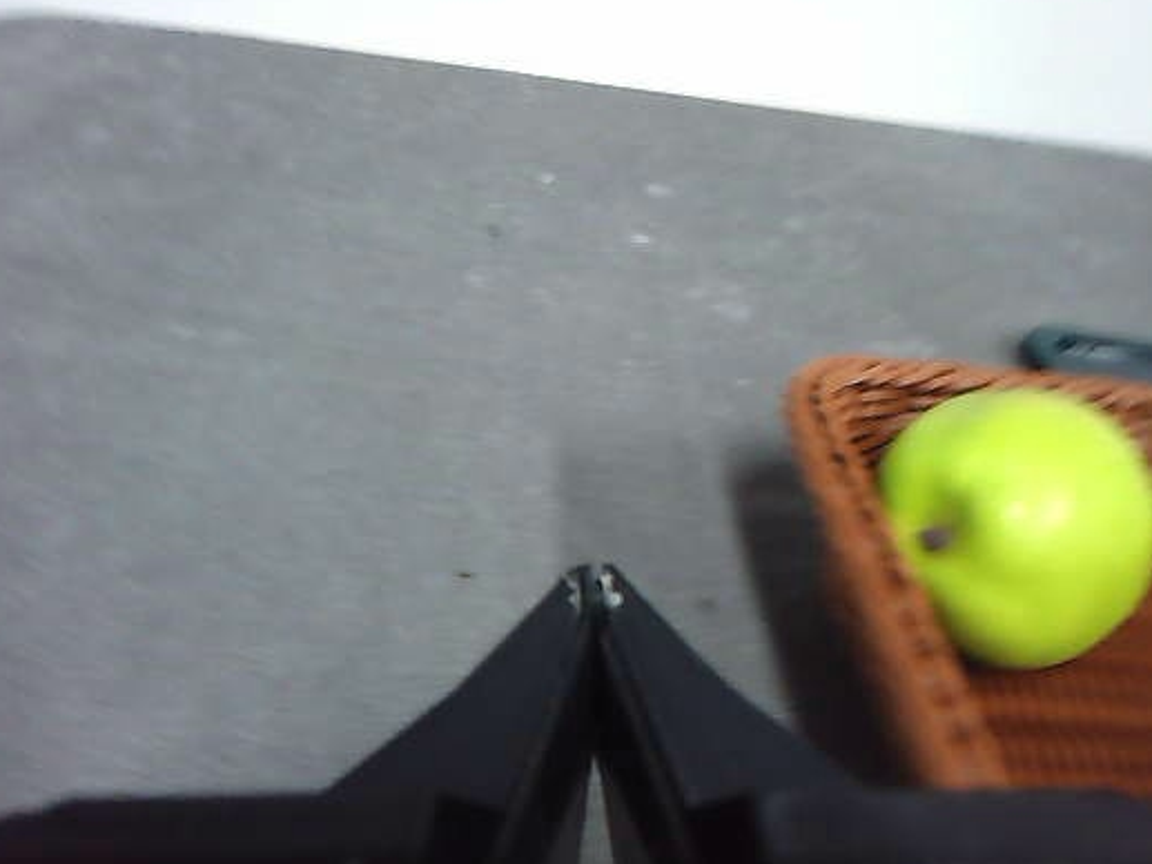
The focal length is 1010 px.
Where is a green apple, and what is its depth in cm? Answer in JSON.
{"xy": [1023, 526], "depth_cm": 24.4}
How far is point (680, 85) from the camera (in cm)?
75.3
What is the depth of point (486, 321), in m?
0.43
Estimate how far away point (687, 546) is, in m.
0.33
